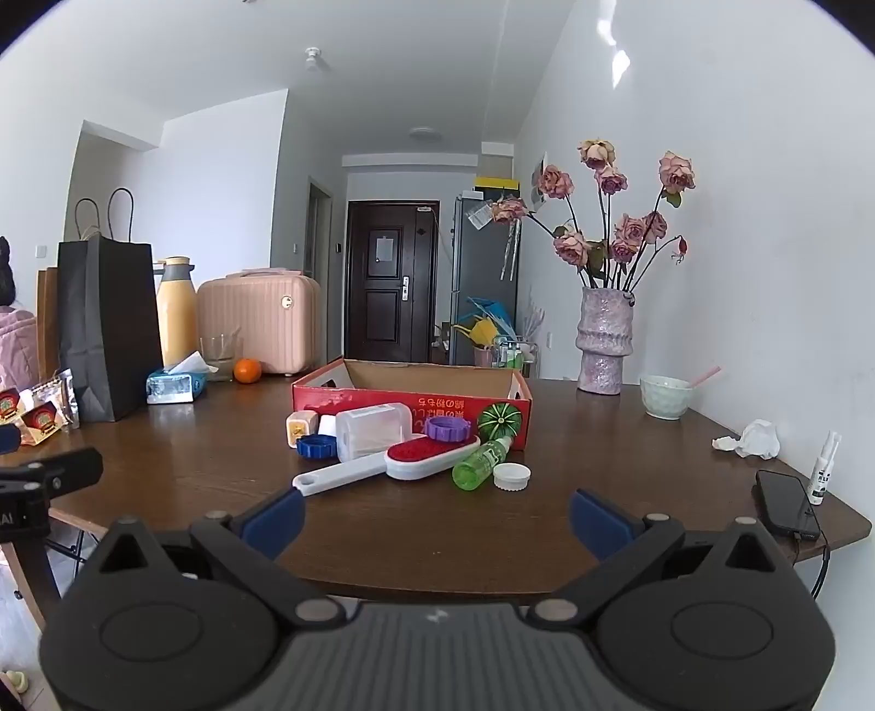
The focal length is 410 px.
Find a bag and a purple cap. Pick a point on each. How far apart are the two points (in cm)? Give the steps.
Bag: at (108, 309), depth ~ 50.3 cm
Purple cap: at (438, 428), depth ~ 45.3 cm
Offset across the image ~ 58.4 cm
Depth offset = 50.3 - 45.3 = 5.0 cm
Distance = sqrt(offset across the image**2 + depth offset**2) = sqrt(58.4**2 + 5.0**2) = 58.6 cm
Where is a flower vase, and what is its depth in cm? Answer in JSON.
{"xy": [606, 309], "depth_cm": 81.0}
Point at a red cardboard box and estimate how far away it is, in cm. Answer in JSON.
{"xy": [436, 398], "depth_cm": 51.3}
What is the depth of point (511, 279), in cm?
328.0
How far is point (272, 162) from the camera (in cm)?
260.6
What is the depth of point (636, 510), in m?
0.369
